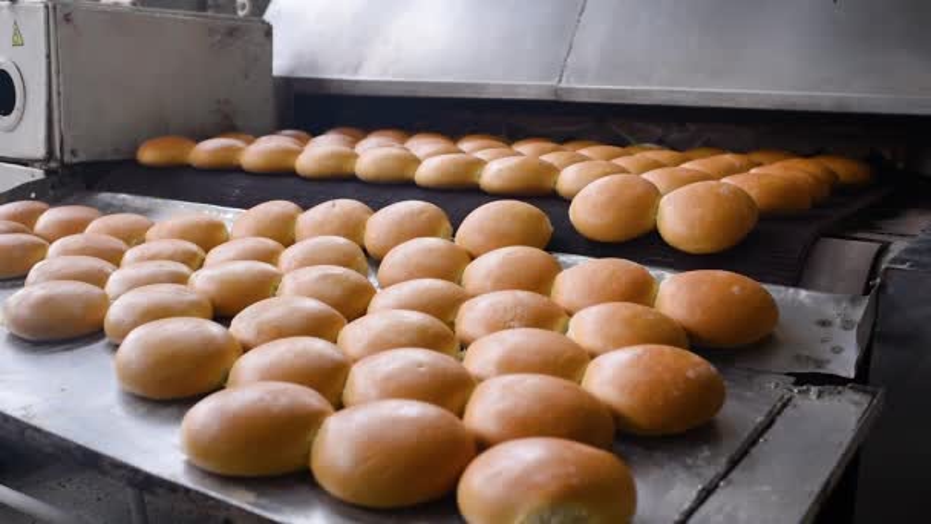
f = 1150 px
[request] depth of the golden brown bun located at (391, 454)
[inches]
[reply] About 31.5 inches
